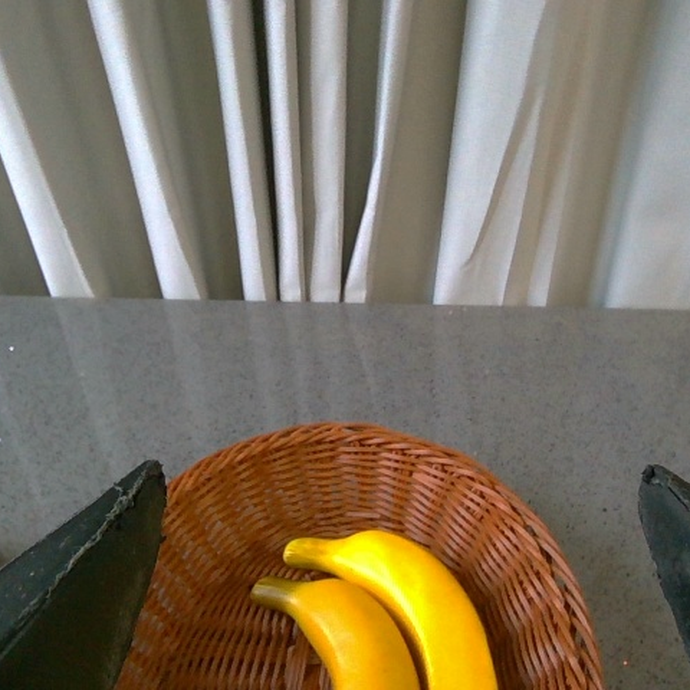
The distance between the lens and the wicker basket at (x=318, y=480) is 36.3 cm.
The left/right gap between the gripper fingers and the wicker basket at (x=318, y=480) measures 3.2 cm to the left.
The up/down move of the end effector in its own frame that lines it up with the yellow banana at (x=414, y=585) is 17.1 cm down.
The sideways correction needed to align the end effector with the yellow banana at (x=414, y=585) is 2.1 cm to the right.
The forward offset of the yellow banana at (x=414, y=585) from the gripper's fingertips along the gripper's pointing direction is 11.0 cm.
